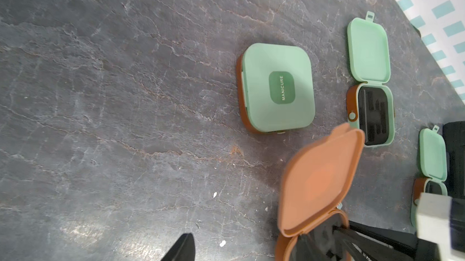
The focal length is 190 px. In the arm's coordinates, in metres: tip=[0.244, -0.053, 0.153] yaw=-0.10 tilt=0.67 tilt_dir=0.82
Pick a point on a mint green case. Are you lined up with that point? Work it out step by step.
Mint green case: at (277, 81)
Going straight down, the gripper lands at: (193, 191)
Error right in the picture: about 0.103 m
Error up in the picture: about 0.130 m
Picture right, in the arm's axes = (cos(yaw), sin(yaw)) = (cos(-0.10), sin(-0.10)) = (0.995, -0.100)
Picture up, in the arm's axes = (-sin(yaw), cos(yaw)) = (0.100, 0.995)
Move = error right * picture right + error up * picture up = 0.103 * (0.995, -0.100) + 0.130 * (0.100, 0.995) = (0.115, 0.119) m
Target = tip + move = (0.244, -0.053) + (0.115, 0.119) = (0.359, 0.066) m
Length of the move = sqrt(0.115^2 + 0.119^2) = 0.165 m
Lined up (within 0.02 m)? 0.165 >= 0.02, so no
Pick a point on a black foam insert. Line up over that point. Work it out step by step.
Black foam insert: at (373, 119)
Going straight down, the gripper lands at: (193, 191)
Error right in the picture: about 0.327 m
Error up in the picture: about 0.098 m
Picture right, in the arm's axes = (cos(yaw), sin(yaw)) = (cos(-0.10), sin(-0.10)) = (0.995, -0.100)
Picture up, in the arm's axes = (-sin(yaw), cos(yaw)) = (0.100, 0.995)
Move = error right * picture right + error up * picture up = 0.327 * (0.995, -0.100) + 0.098 * (0.100, 0.995) = (0.335, 0.065) m
Target = tip + move = (0.244, -0.053) + (0.335, 0.065) = (0.579, 0.012) m
Length of the move = sqrt(0.335^2 + 0.065^2) = 0.341 m
Lined up to begin with (within 0.02 m)? 0.341 >= 0.02, so no
